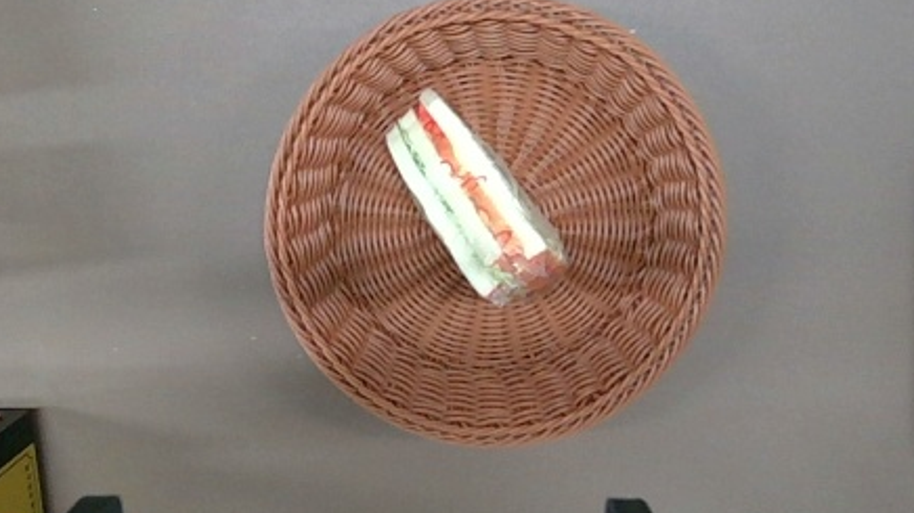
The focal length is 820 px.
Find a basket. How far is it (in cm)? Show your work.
Location: (636, 304)
Endpoints: (265, 218), (724, 218)
Apparent span = 724 − 265 = 459 px
True span ≈ 29.3 cm
Distance from the camera = focal length × true span / apparent span = 820 × 29.3 / 459 = 52.3 cm
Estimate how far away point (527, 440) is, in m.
0.549
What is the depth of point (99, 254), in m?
0.591
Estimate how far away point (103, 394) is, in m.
0.610
